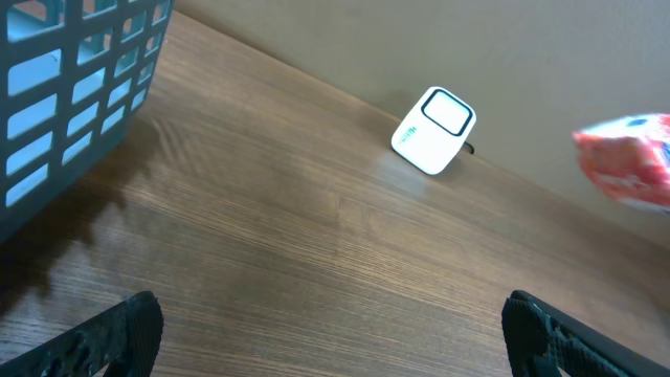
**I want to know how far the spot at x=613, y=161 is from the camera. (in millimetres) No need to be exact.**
Approximately 215 mm

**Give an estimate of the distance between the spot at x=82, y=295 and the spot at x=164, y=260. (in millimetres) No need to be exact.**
Approximately 49 mm

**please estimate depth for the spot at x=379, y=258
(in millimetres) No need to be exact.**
Approximately 332 mm

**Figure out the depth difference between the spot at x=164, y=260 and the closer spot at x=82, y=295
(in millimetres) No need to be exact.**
Approximately 38 mm

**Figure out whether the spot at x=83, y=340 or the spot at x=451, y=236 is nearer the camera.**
The spot at x=83, y=340

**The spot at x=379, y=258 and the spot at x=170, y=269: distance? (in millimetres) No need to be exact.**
Approximately 187 mm

